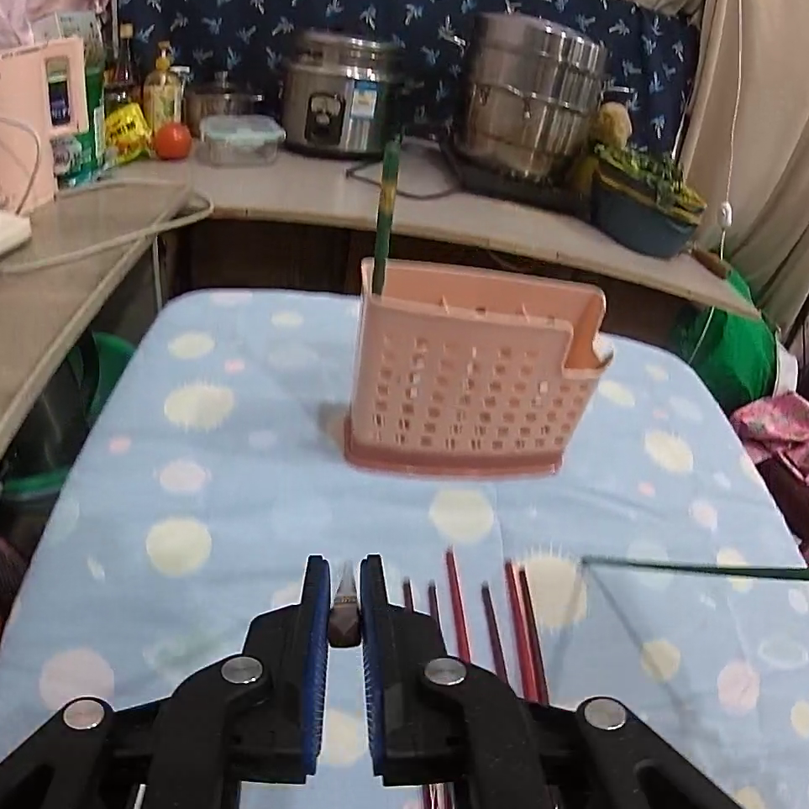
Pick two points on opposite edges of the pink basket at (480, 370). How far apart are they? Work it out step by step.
True size ≈ 16.0 cm
Edges: (471, 475), (491, 271)
Size in pixels = √((491 − 471)² + (475 − 271)²) = 205 px
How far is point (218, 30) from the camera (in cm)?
93.9
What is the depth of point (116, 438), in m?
0.40
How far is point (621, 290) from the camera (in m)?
0.87
